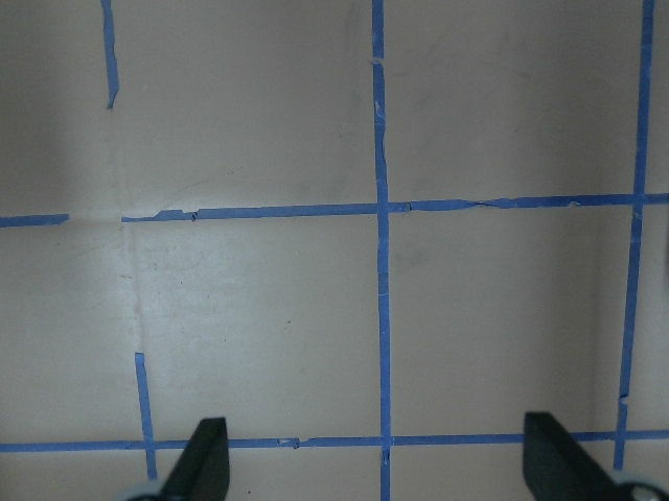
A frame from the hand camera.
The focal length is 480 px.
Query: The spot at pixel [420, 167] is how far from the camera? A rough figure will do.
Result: About 45 cm.
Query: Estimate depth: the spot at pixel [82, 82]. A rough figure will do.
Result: About 44 cm.
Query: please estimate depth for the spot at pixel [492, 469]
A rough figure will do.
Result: About 50 cm.
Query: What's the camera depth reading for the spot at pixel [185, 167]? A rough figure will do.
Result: About 45 cm.
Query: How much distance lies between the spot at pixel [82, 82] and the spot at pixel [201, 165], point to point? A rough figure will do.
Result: About 13 cm.
